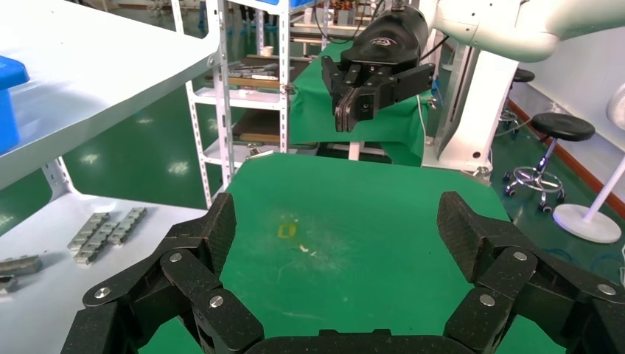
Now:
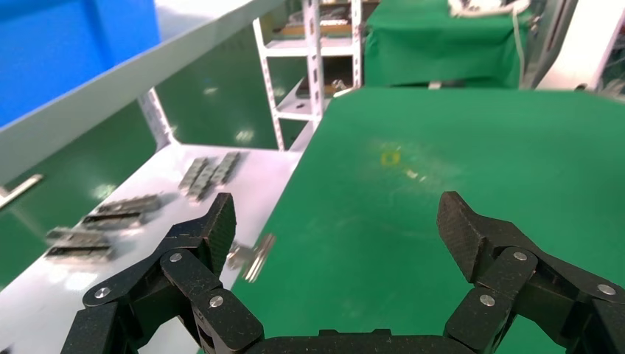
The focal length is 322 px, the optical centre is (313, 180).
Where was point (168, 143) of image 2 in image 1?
[66, 192]
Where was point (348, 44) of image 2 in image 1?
[276, 100]
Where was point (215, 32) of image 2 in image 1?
[88, 128]
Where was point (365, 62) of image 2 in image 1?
[290, 119]
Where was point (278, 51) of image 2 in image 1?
[207, 99]
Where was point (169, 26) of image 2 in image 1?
[45, 109]
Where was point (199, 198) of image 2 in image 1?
[89, 260]
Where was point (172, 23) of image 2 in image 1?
[50, 105]
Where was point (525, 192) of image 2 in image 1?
[400, 271]
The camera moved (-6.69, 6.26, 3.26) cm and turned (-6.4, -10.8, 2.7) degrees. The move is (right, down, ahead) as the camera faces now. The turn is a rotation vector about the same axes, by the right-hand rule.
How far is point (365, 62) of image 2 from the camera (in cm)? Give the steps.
Match in image 1: (290, 119)
Lens distortion: small
Without the rotation = (290, 119) rotated by (6.4, 10.8, -2.7) degrees = (347, 80)
Parallax in x = 347 - 365 = -18 px
Pixels from centre = 347 - 313 = 34 px
Depth = (focal length * move right - pixels from centre * move ahead) / parallax = (322 * (-6.69) - 34 * 3.26) / (-18) = (-2154.18 - 110.84) / (-18) = -2265.02 / (-18) = 125.8 cm
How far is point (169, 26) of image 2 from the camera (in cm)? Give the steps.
Match in image 1: (45, 109)
Lens distortion: small
Without the rotation = (45, 109) rotated by (6.4, 10.8, -2.7) degrees = (126, 92)
Parallax in y = 92 - 26 = 66 px
Pixels from centre = 92 - 180 = -88 px
Depth = (focal length * move down - pixels from centre * move ahead) / parallax = (322 * 6.26 - (-88) * 3.26) / 66 = (2015.72 - (-286.88)) / 66 = 2302.6 / 66 = 34.9 cm
